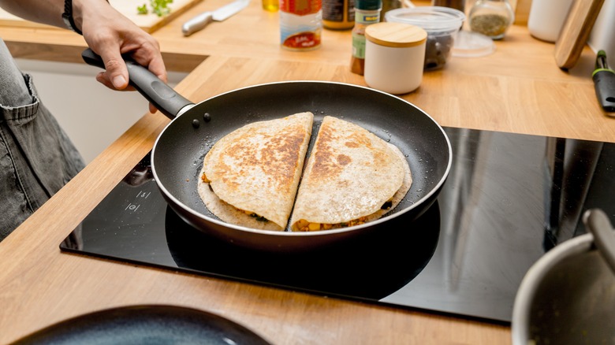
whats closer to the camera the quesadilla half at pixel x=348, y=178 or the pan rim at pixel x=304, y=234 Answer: Should be the pan rim.
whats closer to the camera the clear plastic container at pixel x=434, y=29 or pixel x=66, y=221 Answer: Should be pixel x=66, y=221.
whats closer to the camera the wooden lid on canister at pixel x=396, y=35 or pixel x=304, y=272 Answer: Should be pixel x=304, y=272.
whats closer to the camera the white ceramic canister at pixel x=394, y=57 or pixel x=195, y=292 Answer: Should be pixel x=195, y=292.
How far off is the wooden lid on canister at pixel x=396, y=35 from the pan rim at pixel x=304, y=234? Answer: Estimated: 0.387 meters.
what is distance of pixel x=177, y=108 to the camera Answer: The camera is 0.691 meters from pixel x=177, y=108.
